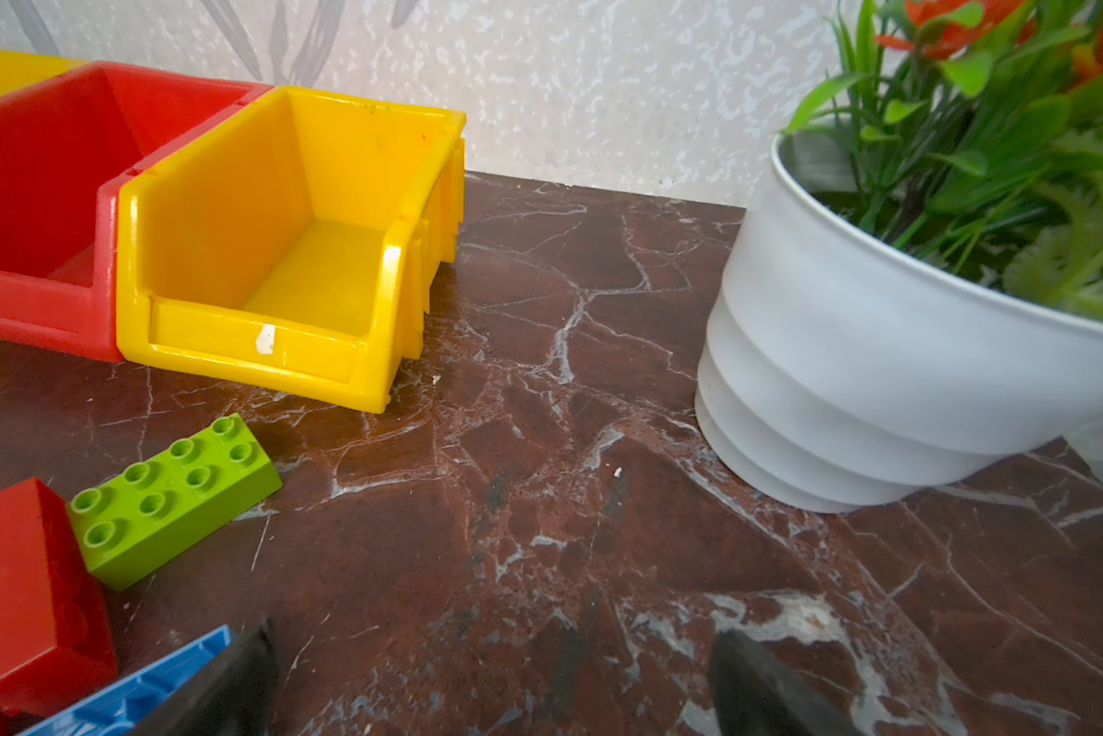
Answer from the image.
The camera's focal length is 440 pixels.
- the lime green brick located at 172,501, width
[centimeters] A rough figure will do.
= 4
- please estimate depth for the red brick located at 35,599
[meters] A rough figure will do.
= 0.13
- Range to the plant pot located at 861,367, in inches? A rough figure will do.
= 5
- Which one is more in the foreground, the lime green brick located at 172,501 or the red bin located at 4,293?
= lime green brick
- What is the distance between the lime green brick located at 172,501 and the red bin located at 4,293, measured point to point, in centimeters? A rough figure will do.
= 13
